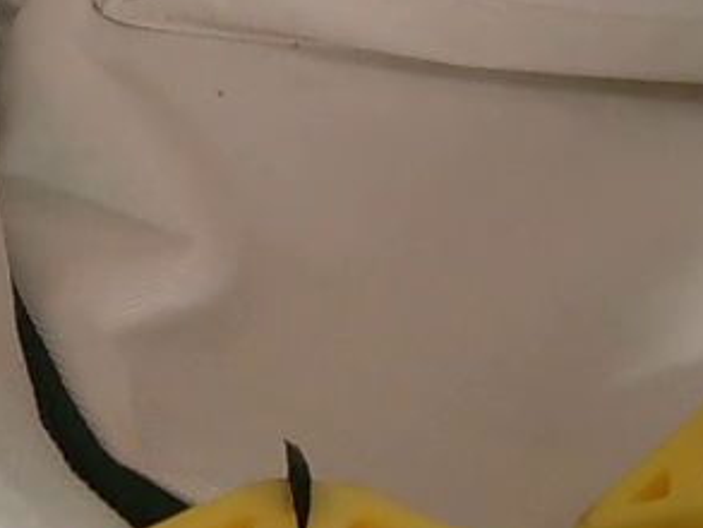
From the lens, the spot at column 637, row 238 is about 23.5 cm away.
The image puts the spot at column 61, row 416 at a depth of 18.5 cm.
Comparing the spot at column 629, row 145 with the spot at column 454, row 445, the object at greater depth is the spot at column 629, row 145.
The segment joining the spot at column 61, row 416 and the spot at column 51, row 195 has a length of 4.5 cm.
